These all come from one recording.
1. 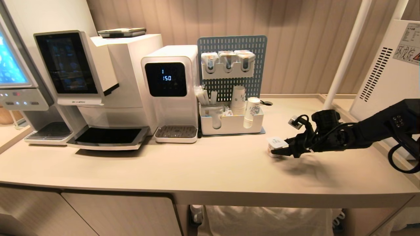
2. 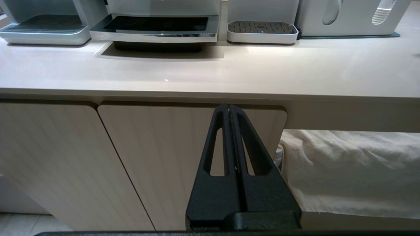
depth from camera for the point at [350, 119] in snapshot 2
45.5 centimetres
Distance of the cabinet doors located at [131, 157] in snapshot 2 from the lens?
57.3 centimetres
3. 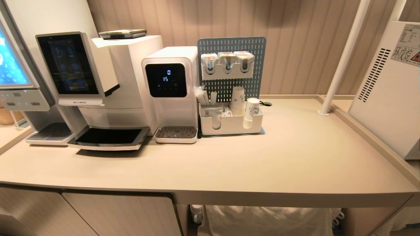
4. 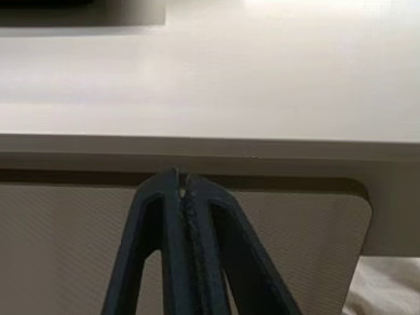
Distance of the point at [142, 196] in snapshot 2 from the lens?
72.8 centimetres
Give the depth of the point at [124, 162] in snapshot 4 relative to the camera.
43.6 centimetres
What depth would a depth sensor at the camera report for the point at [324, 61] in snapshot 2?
51.5 centimetres
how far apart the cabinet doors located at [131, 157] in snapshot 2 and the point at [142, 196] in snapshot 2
22.3 centimetres
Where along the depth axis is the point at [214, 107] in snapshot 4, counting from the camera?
45.8 centimetres
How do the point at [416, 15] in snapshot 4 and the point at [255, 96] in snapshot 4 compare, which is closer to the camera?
the point at [255, 96] in snapshot 4
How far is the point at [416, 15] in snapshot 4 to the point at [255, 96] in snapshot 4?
18.3 centimetres
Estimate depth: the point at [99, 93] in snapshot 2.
43.2 centimetres
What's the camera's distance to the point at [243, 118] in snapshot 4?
45.1 centimetres
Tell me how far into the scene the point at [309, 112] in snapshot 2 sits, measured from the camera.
44.9 centimetres
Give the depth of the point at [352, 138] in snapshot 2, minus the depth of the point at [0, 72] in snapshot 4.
27.6 centimetres
